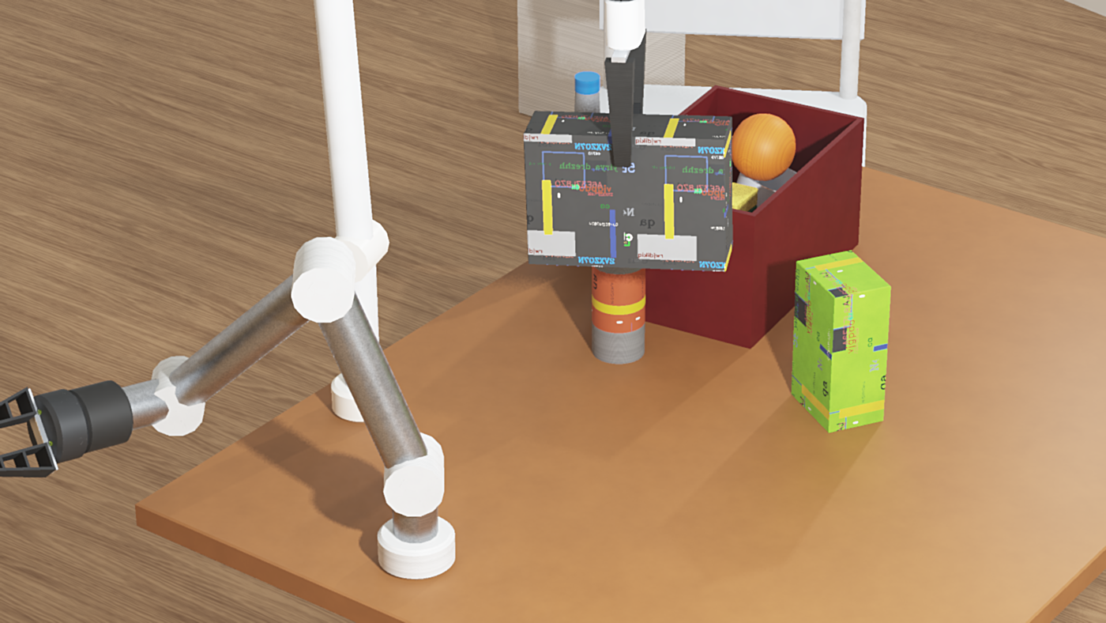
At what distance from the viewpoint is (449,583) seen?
290.5cm

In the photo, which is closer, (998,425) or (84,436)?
(84,436)

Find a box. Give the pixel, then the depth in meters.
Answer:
(840,341), 3.107 meters

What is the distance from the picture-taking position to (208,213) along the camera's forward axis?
17.446ft

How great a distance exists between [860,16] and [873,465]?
5.276 feet

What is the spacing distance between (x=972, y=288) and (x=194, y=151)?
2428 mm

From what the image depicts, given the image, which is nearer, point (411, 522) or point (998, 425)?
point (411, 522)

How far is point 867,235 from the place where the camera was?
3.571m

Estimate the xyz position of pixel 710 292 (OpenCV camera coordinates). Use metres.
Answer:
(0.180, -0.021, 3.318)

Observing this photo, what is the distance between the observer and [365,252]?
10.111 feet

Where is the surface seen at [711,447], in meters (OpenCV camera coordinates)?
(0.171, 0.147, 3.132)

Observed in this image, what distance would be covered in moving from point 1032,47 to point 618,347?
2.891 meters

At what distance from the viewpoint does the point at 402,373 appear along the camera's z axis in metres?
3.279

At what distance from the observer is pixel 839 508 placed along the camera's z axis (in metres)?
3.024

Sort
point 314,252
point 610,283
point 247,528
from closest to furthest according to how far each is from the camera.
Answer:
point 314,252
point 247,528
point 610,283

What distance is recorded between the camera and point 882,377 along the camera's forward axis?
3152 millimetres

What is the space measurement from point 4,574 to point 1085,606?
1.582m

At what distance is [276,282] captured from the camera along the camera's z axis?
5.077 metres
